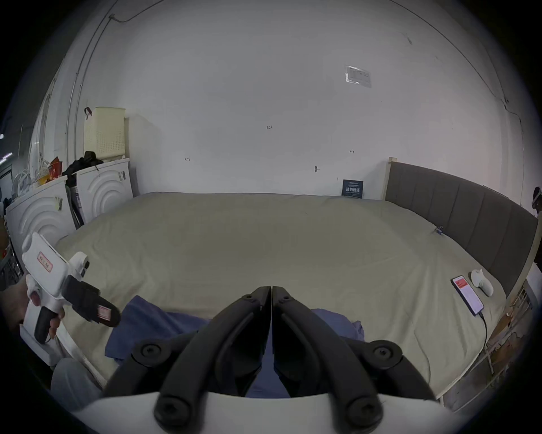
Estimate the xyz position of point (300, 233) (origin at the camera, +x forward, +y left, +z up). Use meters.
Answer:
(0.552, -0.104, -0.057)

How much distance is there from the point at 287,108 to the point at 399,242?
1.03m

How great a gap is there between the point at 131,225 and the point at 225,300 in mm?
638

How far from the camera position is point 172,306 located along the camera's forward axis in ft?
0.82

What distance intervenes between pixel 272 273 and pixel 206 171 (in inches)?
40.25

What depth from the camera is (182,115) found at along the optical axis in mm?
958

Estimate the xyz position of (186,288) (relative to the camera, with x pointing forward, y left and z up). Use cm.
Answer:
(30.2, 18.7, -15.7)

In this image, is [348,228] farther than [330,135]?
No

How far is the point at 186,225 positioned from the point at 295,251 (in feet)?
1.45

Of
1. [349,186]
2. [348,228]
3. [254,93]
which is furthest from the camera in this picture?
[349,186]

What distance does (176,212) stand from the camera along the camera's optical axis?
73.1 cm

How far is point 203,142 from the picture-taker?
1.04 m

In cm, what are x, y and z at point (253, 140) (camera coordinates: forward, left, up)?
(103.0, 12.3, 53.7)

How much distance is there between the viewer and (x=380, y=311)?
9.64 inches

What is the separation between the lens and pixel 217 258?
0.41 m

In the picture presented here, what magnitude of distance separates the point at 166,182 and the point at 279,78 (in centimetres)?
120.8

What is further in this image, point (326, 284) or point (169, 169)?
point (169, 169)

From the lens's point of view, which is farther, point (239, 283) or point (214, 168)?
point (214, 168)

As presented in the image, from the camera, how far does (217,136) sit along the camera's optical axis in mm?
1023

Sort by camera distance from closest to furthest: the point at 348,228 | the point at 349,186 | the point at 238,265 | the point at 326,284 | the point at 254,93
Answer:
the point at 326,284 → the point at 238,265 → the point at 348,228 → the point at 254,93 → the point at 349,186

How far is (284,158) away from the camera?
1.07 metres

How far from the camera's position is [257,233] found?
0.55m

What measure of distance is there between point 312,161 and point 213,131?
2.444 ft
